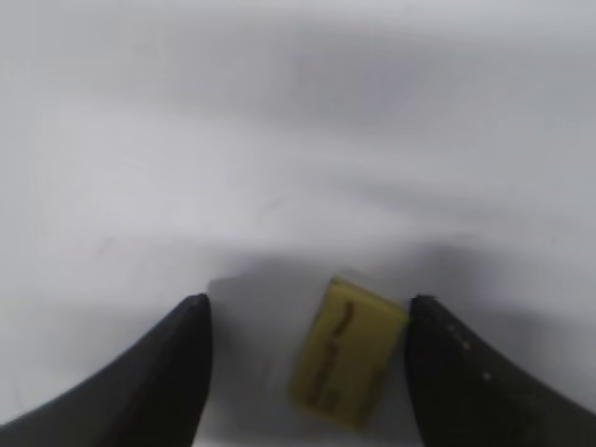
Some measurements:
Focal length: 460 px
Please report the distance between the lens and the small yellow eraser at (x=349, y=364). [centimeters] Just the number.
11.4
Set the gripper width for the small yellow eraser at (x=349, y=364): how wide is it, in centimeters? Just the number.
2.1
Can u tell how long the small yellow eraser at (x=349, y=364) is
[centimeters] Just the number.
3.3
